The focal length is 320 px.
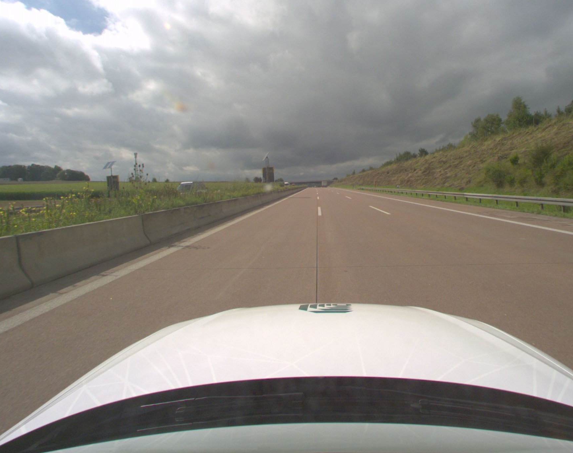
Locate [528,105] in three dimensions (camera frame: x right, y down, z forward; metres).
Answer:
(36.54, -17.78, 42.82)

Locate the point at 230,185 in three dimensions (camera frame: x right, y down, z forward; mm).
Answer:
(-3651, -2764, 21550)

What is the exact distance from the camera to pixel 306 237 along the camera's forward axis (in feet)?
30.8

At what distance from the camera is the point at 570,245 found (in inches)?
268

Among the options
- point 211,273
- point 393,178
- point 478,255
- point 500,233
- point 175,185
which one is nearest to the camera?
point 211,273

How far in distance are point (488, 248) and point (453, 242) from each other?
88 cm

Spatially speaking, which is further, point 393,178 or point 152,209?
point 393,178

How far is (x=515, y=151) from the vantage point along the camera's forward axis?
97.5 ft

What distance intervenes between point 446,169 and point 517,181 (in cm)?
2242

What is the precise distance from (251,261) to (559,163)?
864 inches

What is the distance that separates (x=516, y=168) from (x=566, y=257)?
24698 millimetres

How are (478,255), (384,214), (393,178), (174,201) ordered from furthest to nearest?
(393,178) → (384,214) → (174,201) → (478,255)

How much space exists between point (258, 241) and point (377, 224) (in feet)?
16.4

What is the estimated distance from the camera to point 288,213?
16766mm

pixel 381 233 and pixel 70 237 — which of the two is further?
pixel 381 233

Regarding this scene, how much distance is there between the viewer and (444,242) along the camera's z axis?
25.5 feet

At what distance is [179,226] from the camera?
11051 millimetres

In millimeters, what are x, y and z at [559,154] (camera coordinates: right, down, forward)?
(21136, -5333, 22139)

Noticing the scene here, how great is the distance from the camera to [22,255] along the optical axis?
5.64 m

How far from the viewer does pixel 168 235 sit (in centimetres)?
1013

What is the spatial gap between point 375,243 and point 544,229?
5848mm

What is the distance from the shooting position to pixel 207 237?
987 cm

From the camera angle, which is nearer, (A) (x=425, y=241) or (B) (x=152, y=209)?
(A) (x=425, y=241)
